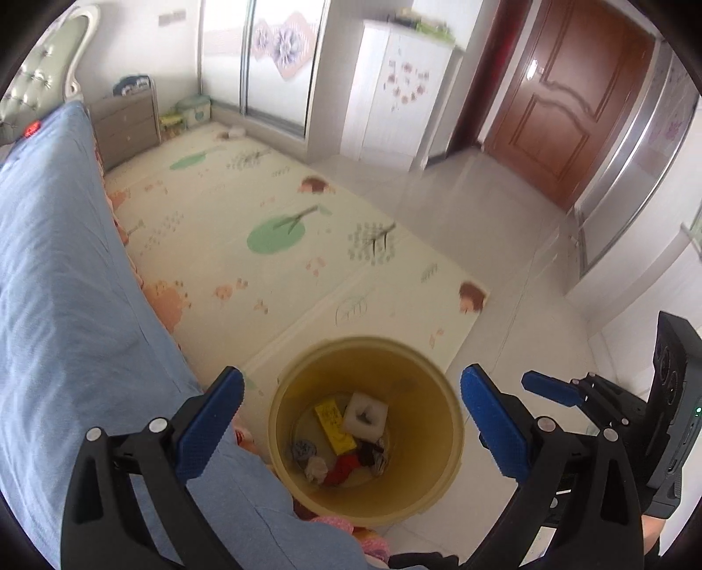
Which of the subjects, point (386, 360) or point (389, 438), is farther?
point (389, 438)

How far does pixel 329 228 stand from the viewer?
0.916 meters

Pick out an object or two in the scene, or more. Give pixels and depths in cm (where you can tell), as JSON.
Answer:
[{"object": "brown door", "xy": [566, 110]}, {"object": "white foam block", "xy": [365, 415], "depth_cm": 52.1}, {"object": "yellow packet", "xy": [336, 423], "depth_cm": 52.7}, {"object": "patterned play mat", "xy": [285, 246], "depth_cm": 83.2}, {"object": "yellow round bin", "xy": [281, 421]}, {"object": "white cabinet", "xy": [395, 88], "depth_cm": 92.0}]

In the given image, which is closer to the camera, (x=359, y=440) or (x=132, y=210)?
(x=359, y=440)

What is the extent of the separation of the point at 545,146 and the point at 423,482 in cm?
230.3

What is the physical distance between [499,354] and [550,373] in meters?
0.264

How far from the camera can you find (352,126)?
1125 millimetres

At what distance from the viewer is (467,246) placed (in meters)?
1.029

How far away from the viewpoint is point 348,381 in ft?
1.726

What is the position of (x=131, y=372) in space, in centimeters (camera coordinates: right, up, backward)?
(-17.4, -6.2, -15.2)

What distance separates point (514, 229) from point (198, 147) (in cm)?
175.7

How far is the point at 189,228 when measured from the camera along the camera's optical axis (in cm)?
79.8

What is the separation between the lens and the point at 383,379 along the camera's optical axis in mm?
487

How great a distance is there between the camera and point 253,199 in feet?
3.075

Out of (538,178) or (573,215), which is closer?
(573,215)

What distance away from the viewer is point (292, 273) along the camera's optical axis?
77.5cm

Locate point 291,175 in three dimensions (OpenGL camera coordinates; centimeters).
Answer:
(-26.8, 51.4, -107.8)

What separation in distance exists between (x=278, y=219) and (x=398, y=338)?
56.7 centimetres
